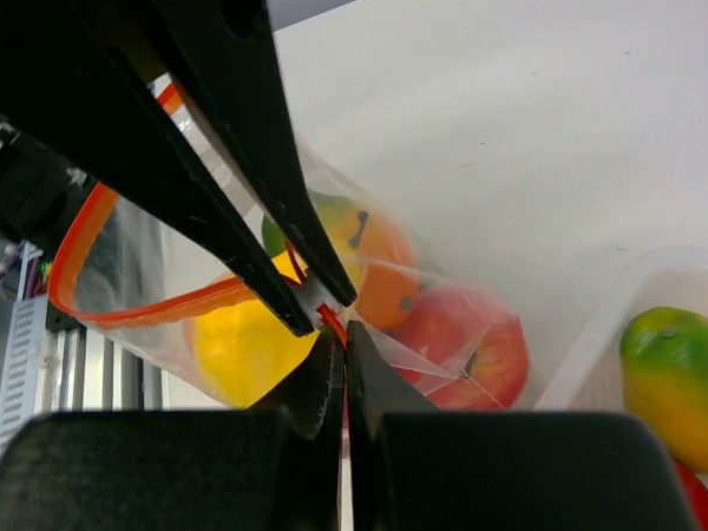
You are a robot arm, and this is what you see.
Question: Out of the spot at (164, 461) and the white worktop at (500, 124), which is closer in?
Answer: spot at (164, 461)

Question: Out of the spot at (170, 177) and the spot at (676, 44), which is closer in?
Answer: spot at (170, 177)

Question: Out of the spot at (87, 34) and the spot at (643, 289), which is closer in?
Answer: spot at (87, 34)

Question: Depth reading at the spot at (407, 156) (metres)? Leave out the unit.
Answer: 0.462

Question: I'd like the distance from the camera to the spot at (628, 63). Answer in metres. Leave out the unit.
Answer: 0.460

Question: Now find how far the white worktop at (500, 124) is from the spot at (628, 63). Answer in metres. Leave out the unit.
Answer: 0.143

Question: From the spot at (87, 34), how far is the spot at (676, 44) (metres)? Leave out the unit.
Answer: 0.564

